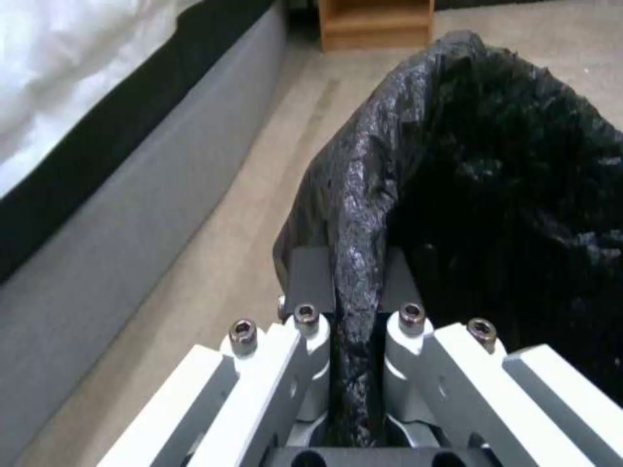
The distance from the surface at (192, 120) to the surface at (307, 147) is 29.9 centimeters.
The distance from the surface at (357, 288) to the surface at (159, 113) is 57.9 centimeters.
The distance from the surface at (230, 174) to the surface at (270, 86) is 34.2 centimeters.
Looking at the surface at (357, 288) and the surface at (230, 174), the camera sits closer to the surface at (357, 288).
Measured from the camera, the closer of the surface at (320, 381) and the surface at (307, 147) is the surface at (320, 381).
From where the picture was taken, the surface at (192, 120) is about 63.3 centimeters away.
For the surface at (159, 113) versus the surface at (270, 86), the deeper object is the surface at (270, 86).
